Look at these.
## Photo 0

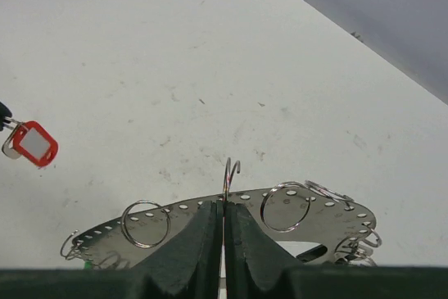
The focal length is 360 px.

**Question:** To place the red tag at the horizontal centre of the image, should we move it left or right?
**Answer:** right

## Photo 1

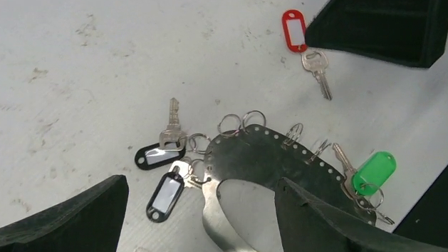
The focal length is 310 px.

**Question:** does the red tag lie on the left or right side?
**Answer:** right

